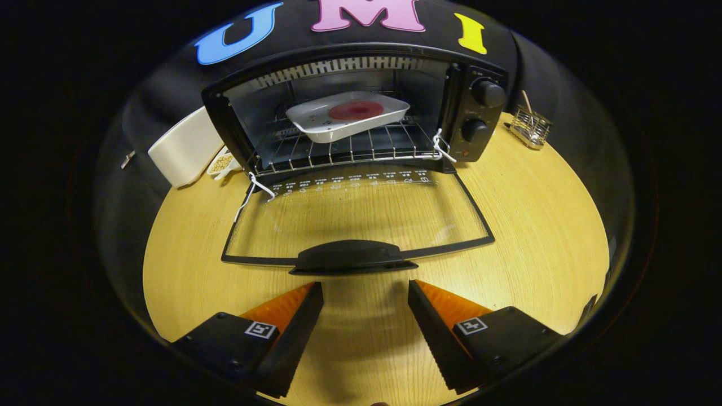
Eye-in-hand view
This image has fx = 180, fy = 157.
What's the length of the vector from the spot at (500, 293) to the spot at (503, 250)? (Unit: cm) Answer: 5.9 cm.
I need to know if the spot at (447, 269) is closer than 40 cm to the camera. Return a boolean. Answer: True
what depth is the spot at (390, 242) at
(Unit: cm) Answer: 18.9 cm.
How far from the camera would you say the spot at (500, 293) is? (Unit: cm) Answer: 13.9 cm.
